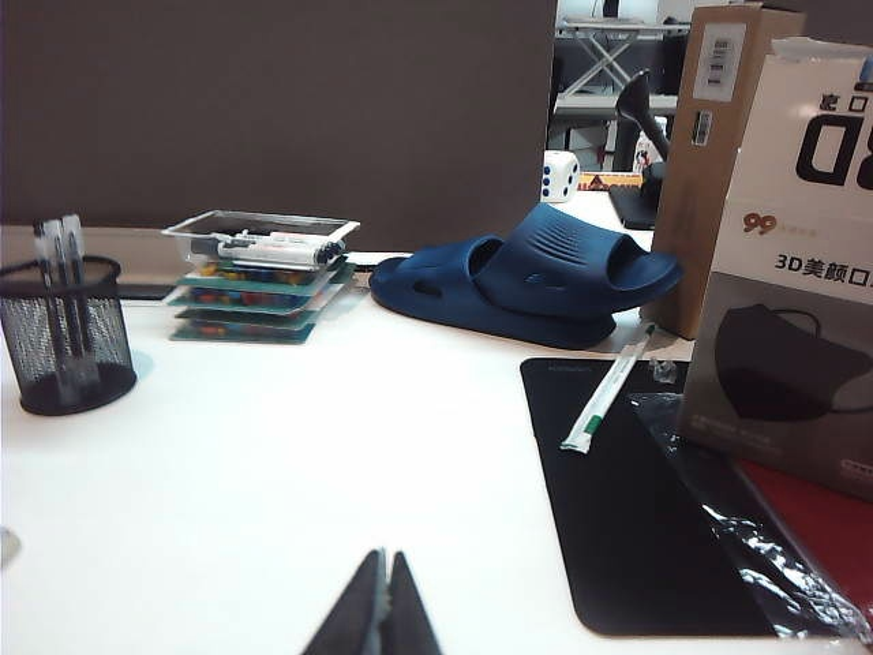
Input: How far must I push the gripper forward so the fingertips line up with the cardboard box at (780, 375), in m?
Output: 0.25 metres
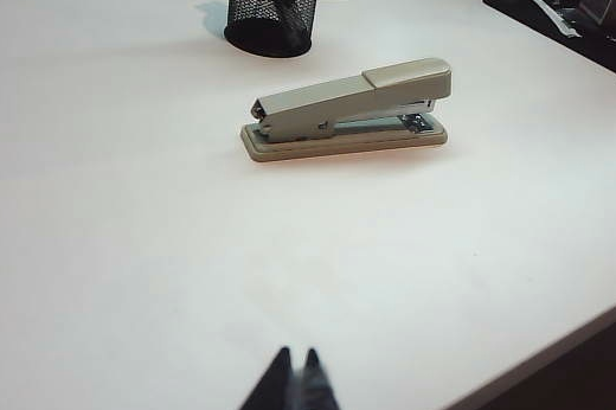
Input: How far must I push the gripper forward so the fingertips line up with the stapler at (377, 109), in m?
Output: 0.28 metres
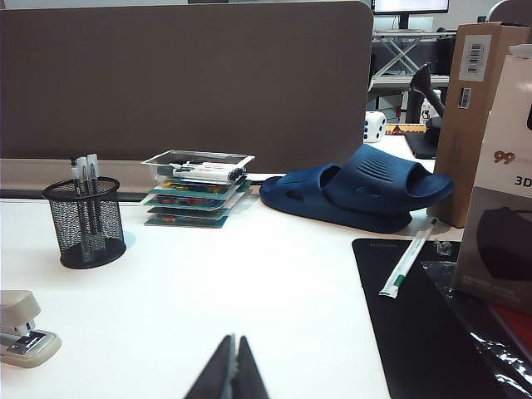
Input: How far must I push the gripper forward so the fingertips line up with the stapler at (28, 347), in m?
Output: 0.16 metres
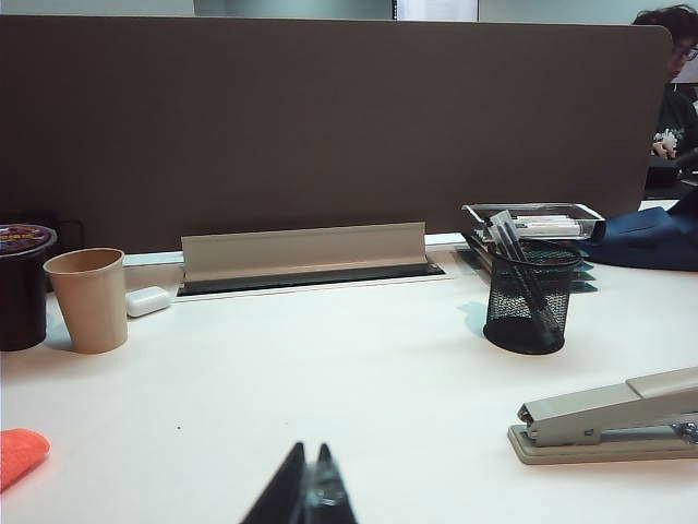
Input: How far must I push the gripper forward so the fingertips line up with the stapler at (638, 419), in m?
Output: 0.19 metres
